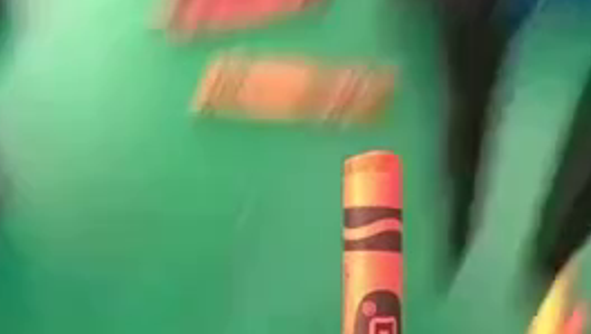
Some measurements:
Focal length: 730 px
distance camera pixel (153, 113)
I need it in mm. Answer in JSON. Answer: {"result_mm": 356}
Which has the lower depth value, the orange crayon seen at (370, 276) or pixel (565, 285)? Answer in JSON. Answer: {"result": "orange crayon seen at (370, 276)"}
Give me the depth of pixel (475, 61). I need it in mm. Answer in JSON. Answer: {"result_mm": 172}
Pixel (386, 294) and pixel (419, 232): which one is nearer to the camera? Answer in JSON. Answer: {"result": "pixel (386, 294)"}
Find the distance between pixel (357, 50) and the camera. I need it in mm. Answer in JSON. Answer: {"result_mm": 383}
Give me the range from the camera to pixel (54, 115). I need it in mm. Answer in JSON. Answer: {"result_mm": 355}
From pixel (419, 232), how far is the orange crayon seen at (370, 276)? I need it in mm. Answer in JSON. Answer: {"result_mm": 211}
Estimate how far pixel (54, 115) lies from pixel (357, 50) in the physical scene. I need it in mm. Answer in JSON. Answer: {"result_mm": 153}
